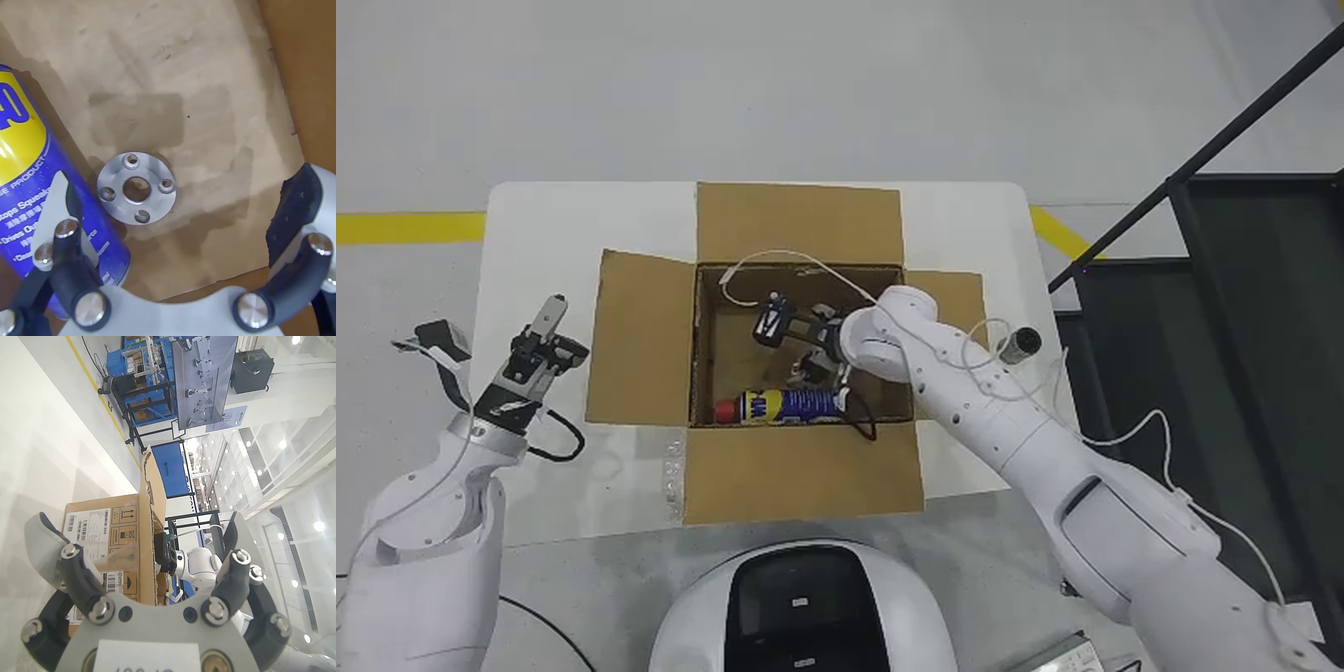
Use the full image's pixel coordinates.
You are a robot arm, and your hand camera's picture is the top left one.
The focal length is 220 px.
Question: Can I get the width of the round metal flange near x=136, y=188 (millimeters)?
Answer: About 55 millimeters

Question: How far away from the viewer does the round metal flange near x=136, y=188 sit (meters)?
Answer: About 0.153 meters

